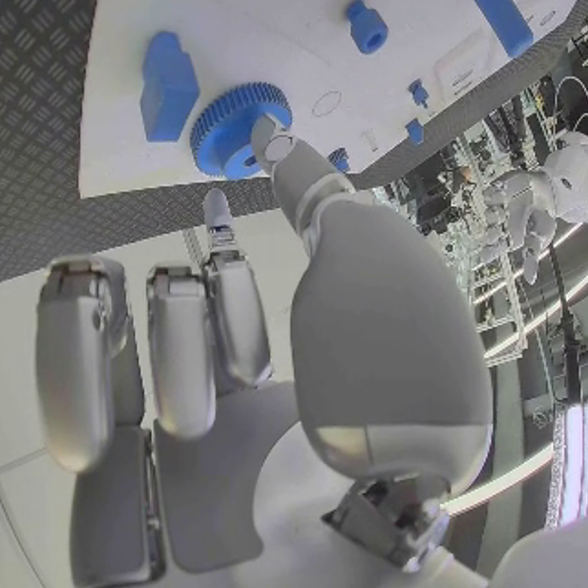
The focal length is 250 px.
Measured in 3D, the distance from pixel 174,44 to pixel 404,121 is 11 in.
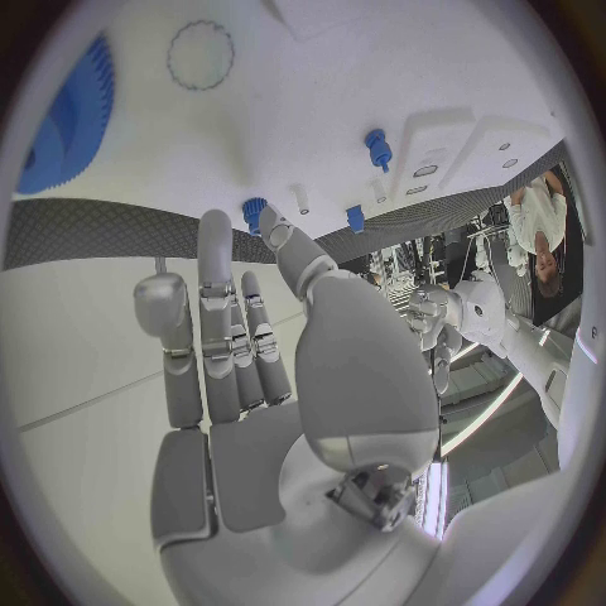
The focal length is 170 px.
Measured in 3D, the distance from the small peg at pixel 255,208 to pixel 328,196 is 3 in.
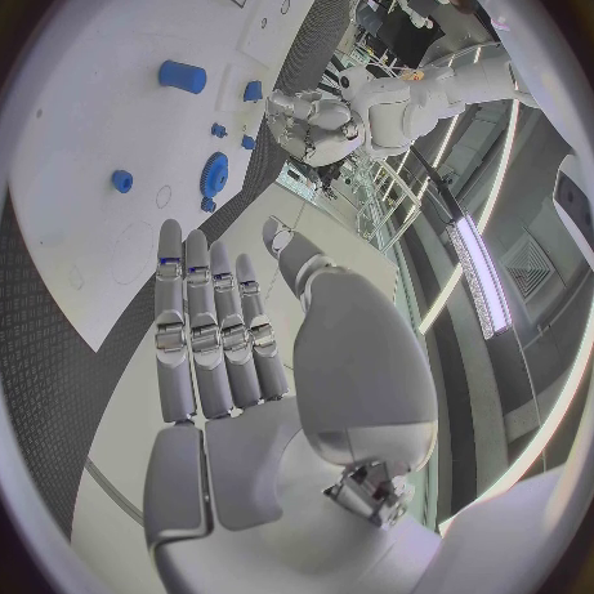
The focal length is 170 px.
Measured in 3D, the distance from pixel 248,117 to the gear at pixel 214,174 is 4 in.
